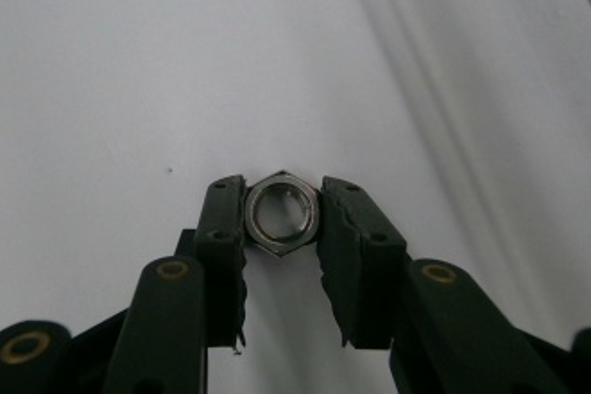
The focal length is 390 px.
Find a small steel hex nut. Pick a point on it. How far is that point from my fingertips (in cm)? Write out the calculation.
Where the fingertips would meet: pixel (273, 201), depth ≈ 11.2 cm
Small steel hex nut: pixel (282, 183), depth ≈ 9.3 cm
Forward = object depth - fingertip depth = 9.3 - 11.2 = -1.9 cm
Right of the fingertips ≈ 0.0 cm
Down from the fingertips ≈ -0.5 cm
Total distance = √(forward² + right² + down²) = √((-1.9)² + 0.0² + (-0.5)²) = 2.0 cm
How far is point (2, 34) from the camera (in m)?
0.135
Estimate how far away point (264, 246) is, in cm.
10.1
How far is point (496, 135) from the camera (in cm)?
11.6
